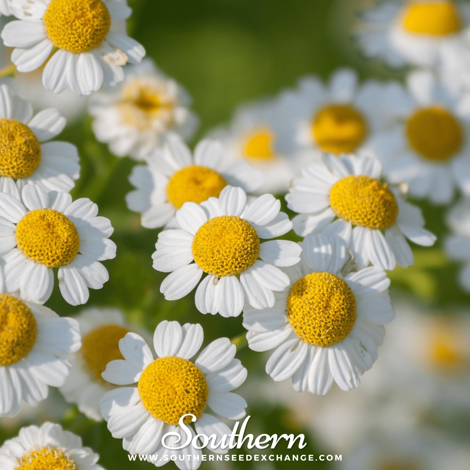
the daisy-like bloom near 323,318 width, estimated:
0.9 in
the feverfew flower near 226,252_width:
0.7 in
the daisy-like bloom near 323,318 depth from viewpoint:
4.3 in
